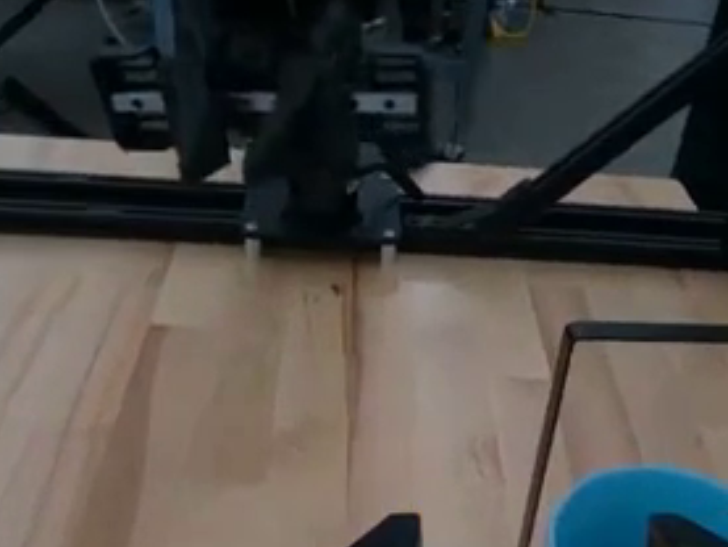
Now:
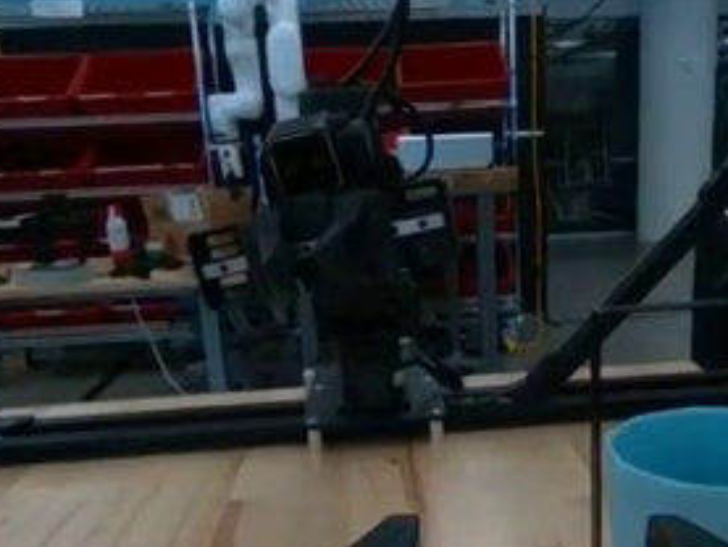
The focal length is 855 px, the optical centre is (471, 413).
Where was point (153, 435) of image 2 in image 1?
[71, 212]
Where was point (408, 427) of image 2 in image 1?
[357, 245]
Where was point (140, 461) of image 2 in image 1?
[55, 243]
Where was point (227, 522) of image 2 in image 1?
[147, 355]
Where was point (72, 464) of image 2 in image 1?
out of view
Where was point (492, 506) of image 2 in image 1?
[433, 377]
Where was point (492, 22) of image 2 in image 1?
out of view
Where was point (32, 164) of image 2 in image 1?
out of view
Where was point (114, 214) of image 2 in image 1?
out of view
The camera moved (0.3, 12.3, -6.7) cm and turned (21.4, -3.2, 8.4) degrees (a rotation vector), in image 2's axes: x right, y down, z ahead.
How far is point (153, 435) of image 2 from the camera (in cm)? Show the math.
Match in image 1: (71, 212)
Lens distortion: small
Without the rotation = (71, 212) rotated by (-21.4, 3.2, -8.4) degrees = (129, 591)
Disparity in y = 591 - 435 = 156 px
Pixels from centre = 591 - 413 = 178 px
Depth = (focal length * move down - pixels from centre * move ahead) / disparity = (855 * 12.3 - 178 * (-6.7)) / 156 = (10516.5 - (-1192.6)) / 156 = 11709.1 / 156 = 75.1 cm
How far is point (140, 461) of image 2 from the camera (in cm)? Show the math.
Match in image 1: (55, 243)
Lens distortion: small
Without the rotation = (55, 243) rotated by (-21.4, 3.2, -8.4) degrees = (113, 624)
Disparity in y = 624 - 461 = 163 px
Pixels from centre = 624 - 413 = 211 px
Depth = (focal length * move down - pixels from centre * move ahead) / disparity = (855 * 12.3 - 211 * (-6.7)) / 163 = (10516.5 - (-1413.7)) / 163 = 11930.2 / 163 = 73.2 cm
